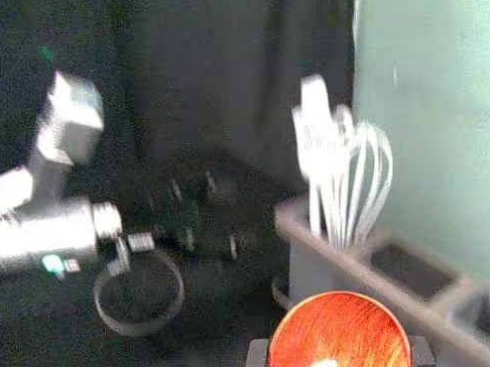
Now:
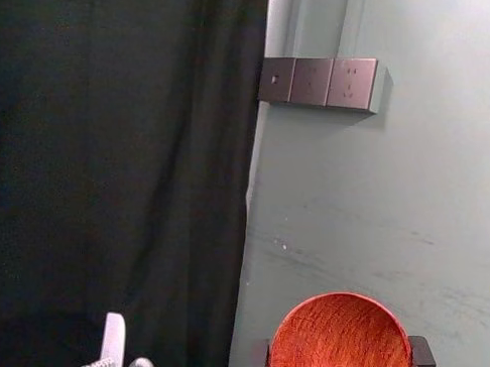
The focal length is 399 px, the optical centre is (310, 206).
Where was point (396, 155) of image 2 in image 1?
out of view
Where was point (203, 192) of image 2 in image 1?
[311, 26]
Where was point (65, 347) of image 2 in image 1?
[219, 171]
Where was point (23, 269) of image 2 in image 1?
[174, 111]
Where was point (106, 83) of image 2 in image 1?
out of view
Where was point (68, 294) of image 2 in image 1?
[209, 132]
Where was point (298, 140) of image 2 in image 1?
out of view
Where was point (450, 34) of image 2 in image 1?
out of view
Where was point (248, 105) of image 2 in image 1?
out of view
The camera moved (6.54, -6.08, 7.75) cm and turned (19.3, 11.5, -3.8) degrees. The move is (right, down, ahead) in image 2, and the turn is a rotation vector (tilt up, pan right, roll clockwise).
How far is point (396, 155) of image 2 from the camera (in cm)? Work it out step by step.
Same point in image 1: out of view, so can't triangulate
Estimated depth ≈ 69.3 cm
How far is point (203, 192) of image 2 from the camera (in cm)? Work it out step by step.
Same point in image 1: (311, 26)
Lens distortion: small
Without the rotation = (311, 26) rotated by (-19.3, -11.5, 3.8) degrees = (240, 168)
Parallax in x = 240 - 203 = 37 px
Pixels from centre = 240 - 310 = -70 px
Depth = (focal length × move right - pixels from centre × move ahead) / parallax = (399 × 6.54 - (-70) × 7.75) / 37 = (2609.46 - (-542.5)) / 37 = 3151.96 / 37 = 85.2 cm
